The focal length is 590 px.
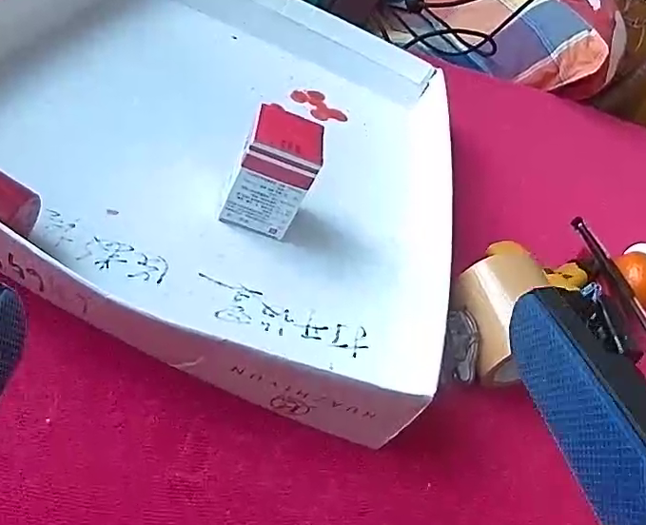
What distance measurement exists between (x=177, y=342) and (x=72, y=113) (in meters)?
0.155

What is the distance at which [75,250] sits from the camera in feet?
0.716

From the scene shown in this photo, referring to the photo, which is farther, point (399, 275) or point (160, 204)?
point (399, 275)

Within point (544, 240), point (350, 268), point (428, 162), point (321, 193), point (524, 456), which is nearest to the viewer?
point (524, 456)

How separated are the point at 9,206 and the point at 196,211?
0.096 meters

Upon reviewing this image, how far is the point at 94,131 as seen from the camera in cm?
26.9

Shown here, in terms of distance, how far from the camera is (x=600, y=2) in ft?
1.937

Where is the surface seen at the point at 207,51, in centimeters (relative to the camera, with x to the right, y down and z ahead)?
(-7.7, -14.0, 36.9)

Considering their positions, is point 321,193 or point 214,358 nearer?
point 214,358

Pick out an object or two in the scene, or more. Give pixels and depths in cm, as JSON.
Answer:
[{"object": "white box lid", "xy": [332, 372], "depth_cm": 18.4}, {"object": "red-and-white carton", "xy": [275, 172], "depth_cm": 24.6}]

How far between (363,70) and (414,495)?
0.313m

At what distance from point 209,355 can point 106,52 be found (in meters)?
0.226

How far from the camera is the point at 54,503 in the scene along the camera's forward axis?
0.508 feet

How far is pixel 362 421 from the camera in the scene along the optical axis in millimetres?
204

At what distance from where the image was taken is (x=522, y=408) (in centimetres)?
26.6

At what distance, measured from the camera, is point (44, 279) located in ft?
0.585

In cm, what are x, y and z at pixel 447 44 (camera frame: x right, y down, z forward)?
(15.6, -25.8, 66.4)

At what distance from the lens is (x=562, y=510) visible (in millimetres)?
230
